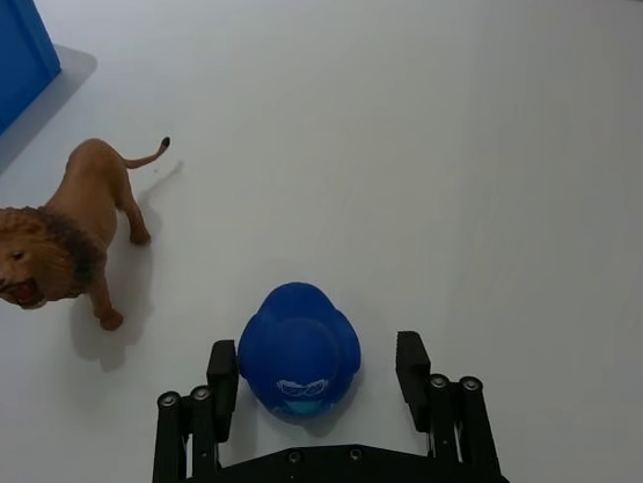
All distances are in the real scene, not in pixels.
The direct distance between the spot at pixel (298, 326) and the spot at pixel (590, 48) works out to 31cm.
As the crow flies, the spot at pixel (511, 459) to the spot at pixel (131, 44) is 33cm.
From where the picture was taken, the spot at pixel (131, 44) is about 31cm away.
The camera is separated from the spot at pixel (590, 48) by 33cm.
The image puts the spot at pixel (379, 321) at a depth of 20cm.
